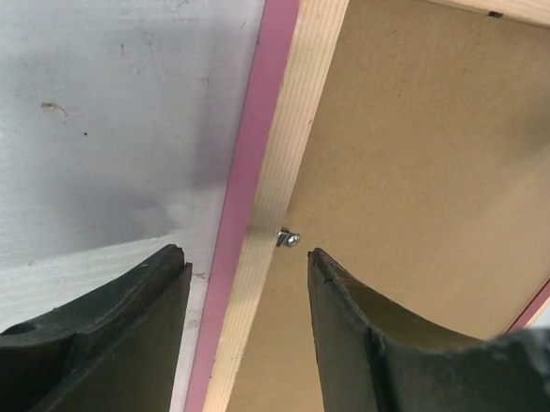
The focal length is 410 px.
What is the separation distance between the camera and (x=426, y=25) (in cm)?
14.3

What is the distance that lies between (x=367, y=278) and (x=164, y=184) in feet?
0.43

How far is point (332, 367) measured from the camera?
0.318 ft

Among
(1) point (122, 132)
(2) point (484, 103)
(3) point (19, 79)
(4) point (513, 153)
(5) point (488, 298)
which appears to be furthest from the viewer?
(5) point (488, 298)

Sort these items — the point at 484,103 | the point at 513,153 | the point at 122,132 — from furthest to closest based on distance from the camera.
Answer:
1. the point at 513,153
2. the point at 484,103
3. the point at 122,132

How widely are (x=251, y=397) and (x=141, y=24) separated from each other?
0.723ft

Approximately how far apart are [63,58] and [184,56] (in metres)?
0.03

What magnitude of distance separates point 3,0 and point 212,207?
0.09 meters

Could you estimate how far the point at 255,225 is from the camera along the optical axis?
0.492 ft

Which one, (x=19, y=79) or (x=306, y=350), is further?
(x=306, y=350)

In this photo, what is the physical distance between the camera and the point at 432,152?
0.614 ft

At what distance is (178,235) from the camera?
0.523 ft

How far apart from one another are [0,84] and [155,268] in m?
0.06

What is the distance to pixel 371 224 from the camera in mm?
198

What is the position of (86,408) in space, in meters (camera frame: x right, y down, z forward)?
(-0.031, 0.033, 0.065)

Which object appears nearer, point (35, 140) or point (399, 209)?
point (35, 140)

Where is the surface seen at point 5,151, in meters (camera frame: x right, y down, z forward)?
(-0.077, -0.016, 0.112)

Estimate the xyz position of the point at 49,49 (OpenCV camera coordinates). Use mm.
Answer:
(-59, -41, 103)

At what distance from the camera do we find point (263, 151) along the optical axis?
132mm

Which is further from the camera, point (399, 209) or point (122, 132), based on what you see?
point (399, 209)

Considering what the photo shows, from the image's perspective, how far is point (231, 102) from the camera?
13.7 centimetres

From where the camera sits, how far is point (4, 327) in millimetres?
147

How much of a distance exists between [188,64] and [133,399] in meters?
0.09
